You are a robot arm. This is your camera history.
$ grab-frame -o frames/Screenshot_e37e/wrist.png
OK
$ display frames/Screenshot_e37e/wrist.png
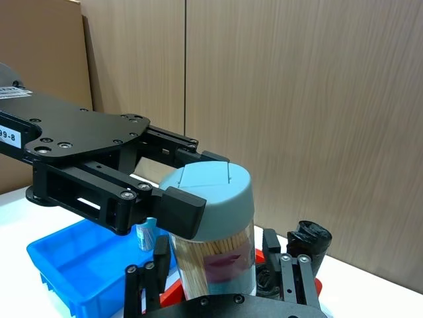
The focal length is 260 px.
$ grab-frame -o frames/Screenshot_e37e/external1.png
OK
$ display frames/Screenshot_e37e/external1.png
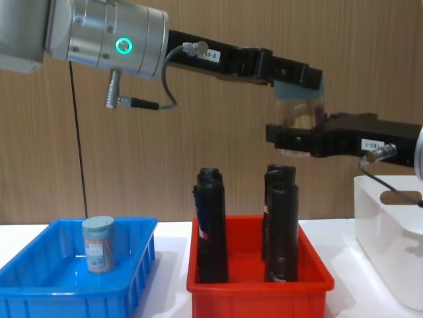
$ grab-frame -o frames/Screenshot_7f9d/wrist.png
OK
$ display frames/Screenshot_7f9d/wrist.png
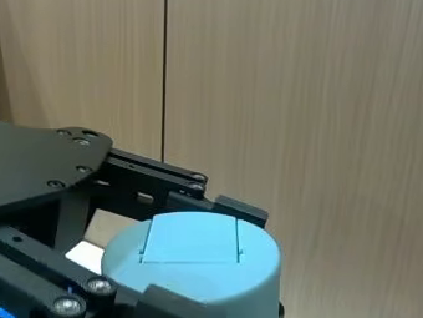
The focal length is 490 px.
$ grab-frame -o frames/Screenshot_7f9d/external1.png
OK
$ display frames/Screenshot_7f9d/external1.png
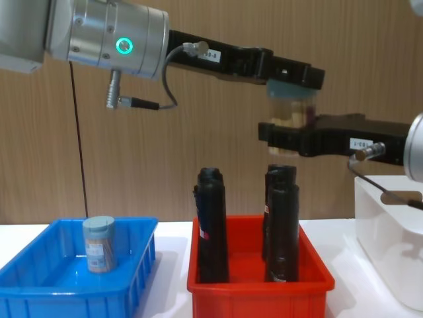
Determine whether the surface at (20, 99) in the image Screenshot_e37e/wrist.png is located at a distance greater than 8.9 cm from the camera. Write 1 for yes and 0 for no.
1
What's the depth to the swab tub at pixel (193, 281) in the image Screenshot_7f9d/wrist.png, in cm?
10.5 cm
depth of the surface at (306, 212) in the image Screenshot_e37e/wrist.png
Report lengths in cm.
55.0 cm
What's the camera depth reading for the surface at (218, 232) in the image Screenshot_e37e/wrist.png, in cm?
12.1 cm
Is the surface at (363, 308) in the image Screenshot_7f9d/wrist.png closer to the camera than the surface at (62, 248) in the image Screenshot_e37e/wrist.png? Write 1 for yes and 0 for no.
0
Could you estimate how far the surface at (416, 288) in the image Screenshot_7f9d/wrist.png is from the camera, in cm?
51.9 cm
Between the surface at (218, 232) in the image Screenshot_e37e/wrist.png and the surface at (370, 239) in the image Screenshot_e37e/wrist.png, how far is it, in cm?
48.7 cm
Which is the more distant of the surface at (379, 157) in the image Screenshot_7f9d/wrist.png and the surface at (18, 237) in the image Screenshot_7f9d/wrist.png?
the surface at (379, 157) in the image Screenshot_7f9d/wrist.png
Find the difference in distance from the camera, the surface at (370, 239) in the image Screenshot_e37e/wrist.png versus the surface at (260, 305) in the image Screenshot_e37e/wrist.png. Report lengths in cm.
40.0 cm
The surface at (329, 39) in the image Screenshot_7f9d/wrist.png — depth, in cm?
52.7 cm
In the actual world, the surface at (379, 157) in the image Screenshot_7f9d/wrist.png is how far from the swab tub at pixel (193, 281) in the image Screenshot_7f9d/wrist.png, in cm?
44.9 cm
